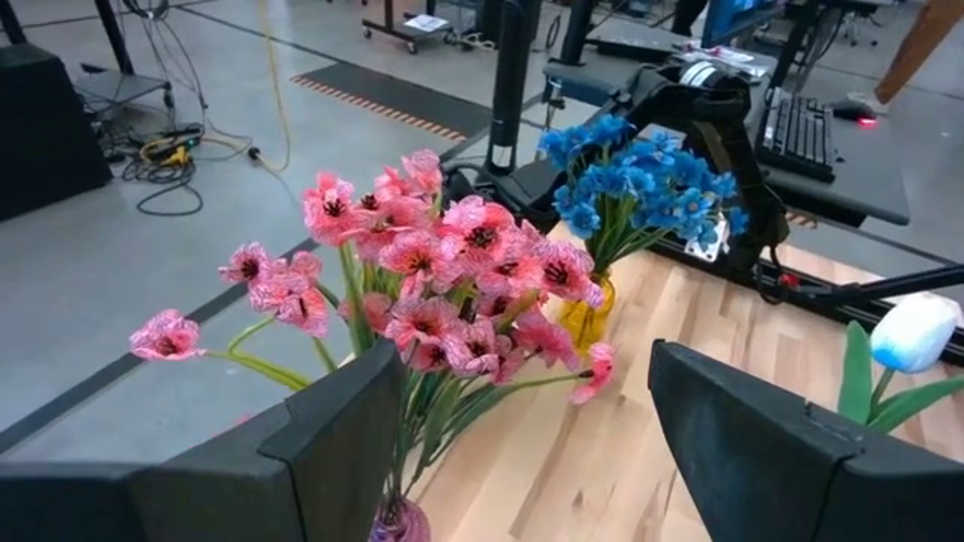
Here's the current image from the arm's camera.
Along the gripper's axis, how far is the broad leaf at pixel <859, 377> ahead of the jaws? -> About 0.166 meters, forward only.
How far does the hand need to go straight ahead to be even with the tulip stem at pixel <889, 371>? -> 0.159 meters forward.
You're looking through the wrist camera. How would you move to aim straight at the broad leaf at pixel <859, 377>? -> The move is 0.222 meters right and 0.107 meters down.
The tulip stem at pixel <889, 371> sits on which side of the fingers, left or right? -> Going by the photo, right.
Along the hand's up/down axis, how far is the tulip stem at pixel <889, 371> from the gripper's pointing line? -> 0.099 meters down.
